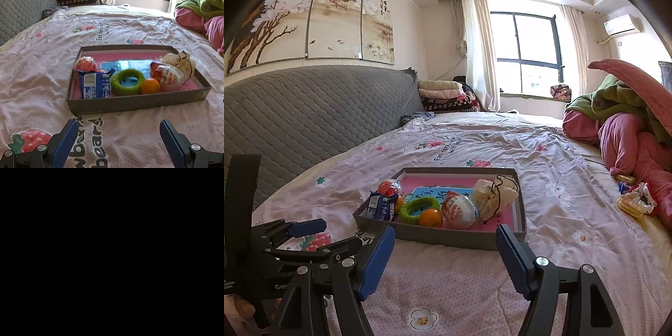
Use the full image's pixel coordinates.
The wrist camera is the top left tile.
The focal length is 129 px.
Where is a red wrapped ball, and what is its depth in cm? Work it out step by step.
Position in the image: (84, 64)
Edge pixels: (74, 65), (96, 63)
Apparent size = sqrt((96 - 74)**2 + (65 - 63)**2) = 22 px
Actual size ~ 4.6 cm
Distance = focal length * actual size / apparent size = 129 * 4.6 / 22 = 27.0 cm
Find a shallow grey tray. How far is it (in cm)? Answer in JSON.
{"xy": [137, 103], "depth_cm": 22.3}
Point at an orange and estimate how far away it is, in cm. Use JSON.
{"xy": [150, 86], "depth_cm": 23.6}
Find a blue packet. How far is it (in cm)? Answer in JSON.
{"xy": [95, 85], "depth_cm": 21.9}
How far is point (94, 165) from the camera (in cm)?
15.3
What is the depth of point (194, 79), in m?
0.300
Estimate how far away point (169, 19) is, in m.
0.869
